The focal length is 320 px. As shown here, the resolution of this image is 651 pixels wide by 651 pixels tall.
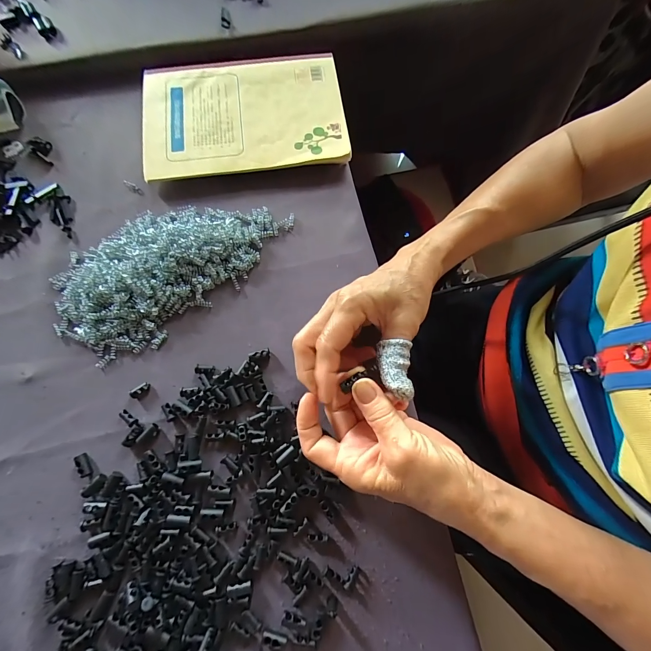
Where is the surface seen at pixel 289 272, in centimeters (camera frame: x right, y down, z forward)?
(-3.5, -5.1, 30.5)

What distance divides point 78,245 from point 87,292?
0.214 feet

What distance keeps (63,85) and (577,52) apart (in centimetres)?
64.6

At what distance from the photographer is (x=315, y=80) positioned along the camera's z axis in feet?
1.143

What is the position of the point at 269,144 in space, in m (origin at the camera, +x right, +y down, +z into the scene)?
(-0.057, -0.185, 0.325)

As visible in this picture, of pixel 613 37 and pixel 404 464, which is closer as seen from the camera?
pixel 404 464

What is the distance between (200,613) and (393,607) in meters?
0.142

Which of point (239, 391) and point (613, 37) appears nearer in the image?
point (239, 391)

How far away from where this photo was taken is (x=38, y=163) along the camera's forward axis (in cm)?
33.5

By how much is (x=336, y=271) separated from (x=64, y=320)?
0.829ft

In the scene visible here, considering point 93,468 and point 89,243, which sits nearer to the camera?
point 93,468

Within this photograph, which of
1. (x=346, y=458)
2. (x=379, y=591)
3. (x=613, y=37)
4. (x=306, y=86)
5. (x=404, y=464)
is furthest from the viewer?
(x=613, y=37)

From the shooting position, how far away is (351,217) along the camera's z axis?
316 millimetres

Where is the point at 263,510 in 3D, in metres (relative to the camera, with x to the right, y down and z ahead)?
(-0.048, 0.145, 0.250)

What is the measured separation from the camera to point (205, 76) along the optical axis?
348 mm

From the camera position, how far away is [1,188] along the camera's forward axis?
319 mm

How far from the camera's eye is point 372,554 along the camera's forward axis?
246 mm

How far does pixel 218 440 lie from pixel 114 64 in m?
0.421

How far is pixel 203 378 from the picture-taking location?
0.277 meters

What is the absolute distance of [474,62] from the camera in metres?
0.426

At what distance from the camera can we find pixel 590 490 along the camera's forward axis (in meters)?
0.255

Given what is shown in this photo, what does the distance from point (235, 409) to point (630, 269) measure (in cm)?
30.7

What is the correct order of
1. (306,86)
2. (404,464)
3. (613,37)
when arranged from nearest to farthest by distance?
(404,464), (306,86), (613,37)
